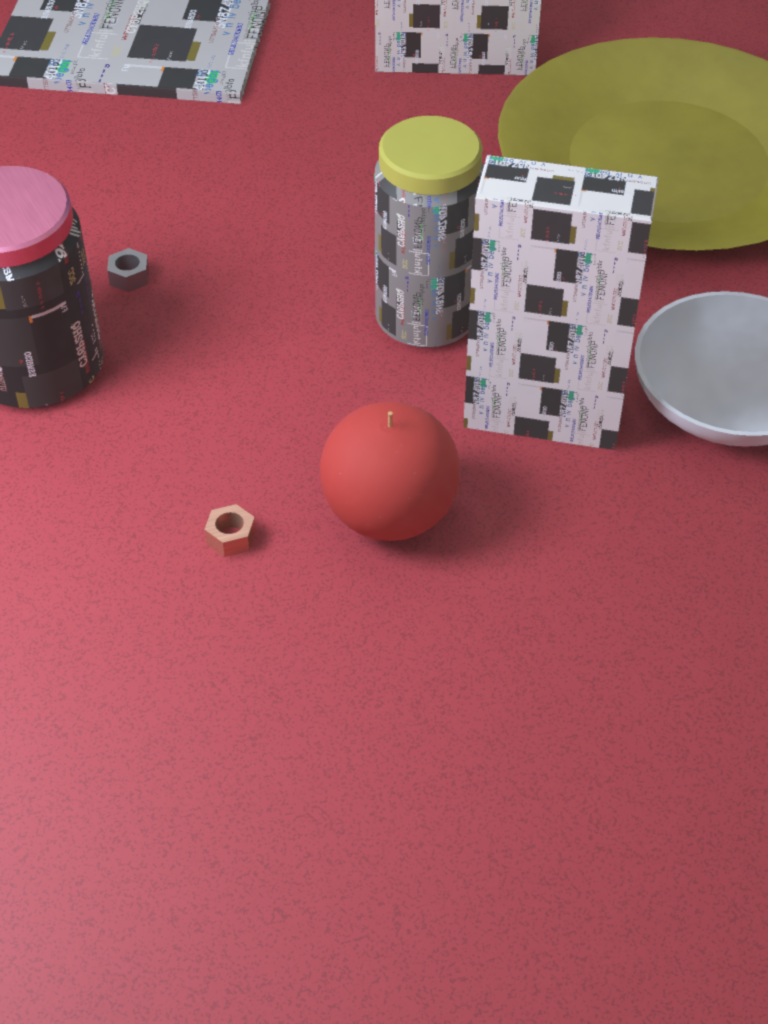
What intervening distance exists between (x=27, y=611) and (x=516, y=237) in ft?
1.123

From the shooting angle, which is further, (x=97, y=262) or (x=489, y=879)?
(x=97, y=262)

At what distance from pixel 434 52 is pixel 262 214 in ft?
0.695

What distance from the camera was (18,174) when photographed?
3.140 ft

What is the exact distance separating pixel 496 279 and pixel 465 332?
5.54 inches

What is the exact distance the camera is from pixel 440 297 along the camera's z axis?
3.306 ft

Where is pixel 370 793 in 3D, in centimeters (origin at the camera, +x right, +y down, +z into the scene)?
(-0.7, 14.5, 83.0)

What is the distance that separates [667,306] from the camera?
1.023 m

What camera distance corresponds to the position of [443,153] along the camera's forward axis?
0.954 metres

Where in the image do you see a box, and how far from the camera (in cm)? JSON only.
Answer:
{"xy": [554, 298], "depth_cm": 90.6}

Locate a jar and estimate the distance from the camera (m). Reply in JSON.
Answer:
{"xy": [425, 229], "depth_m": 0.966}

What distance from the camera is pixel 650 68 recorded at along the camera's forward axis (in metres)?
1.228

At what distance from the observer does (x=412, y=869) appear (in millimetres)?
802

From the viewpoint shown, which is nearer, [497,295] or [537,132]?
[497,295]

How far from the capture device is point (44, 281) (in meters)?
0.936

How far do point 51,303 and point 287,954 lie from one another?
0.407 meters

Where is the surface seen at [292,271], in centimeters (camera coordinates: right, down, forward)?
(-6.2, -16.3, 109.6)

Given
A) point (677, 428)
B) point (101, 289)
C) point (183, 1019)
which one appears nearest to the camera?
point (183, 1019)

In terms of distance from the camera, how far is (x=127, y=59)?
124.3cm
